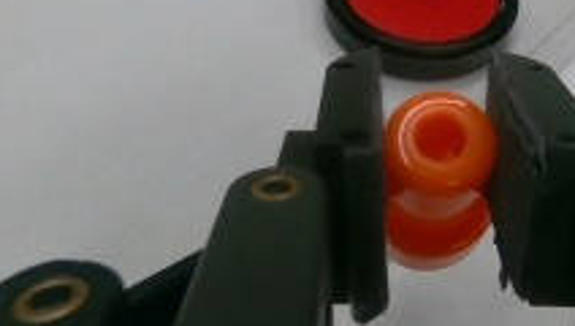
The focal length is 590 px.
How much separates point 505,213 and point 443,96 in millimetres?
24

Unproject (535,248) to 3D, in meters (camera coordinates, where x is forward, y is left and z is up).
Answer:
(0.082, -0.036, -0.013)

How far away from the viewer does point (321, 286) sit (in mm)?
64

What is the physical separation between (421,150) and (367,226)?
0.078 ft

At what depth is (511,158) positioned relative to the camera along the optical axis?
0.297 ft

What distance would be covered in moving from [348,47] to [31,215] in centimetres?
10.6

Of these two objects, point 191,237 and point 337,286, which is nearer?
point 337,286

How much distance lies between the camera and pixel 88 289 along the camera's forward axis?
0.216 ft

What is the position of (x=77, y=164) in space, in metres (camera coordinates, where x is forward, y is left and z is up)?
(0.182, 0.059, 0.000)

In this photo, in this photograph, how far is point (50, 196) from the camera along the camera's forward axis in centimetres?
17.7

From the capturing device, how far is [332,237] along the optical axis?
0.09 m

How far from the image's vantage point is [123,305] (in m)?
0.07

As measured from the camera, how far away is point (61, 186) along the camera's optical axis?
0.586 ft

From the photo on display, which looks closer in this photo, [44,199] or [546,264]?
[546,264]

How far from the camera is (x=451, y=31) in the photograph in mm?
189
